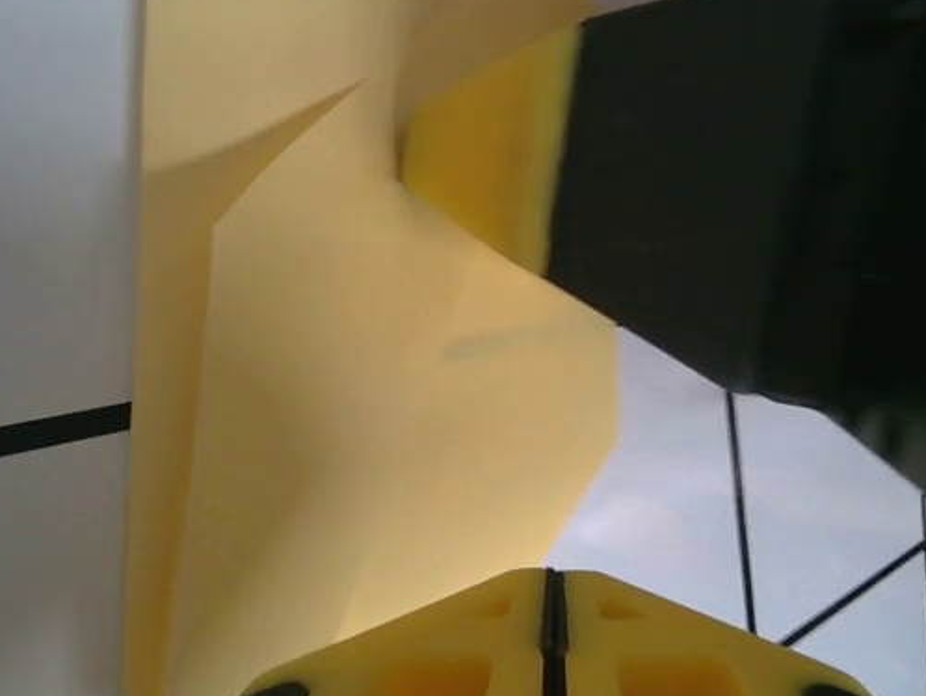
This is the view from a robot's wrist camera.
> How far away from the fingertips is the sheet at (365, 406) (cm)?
5.2 centimeters
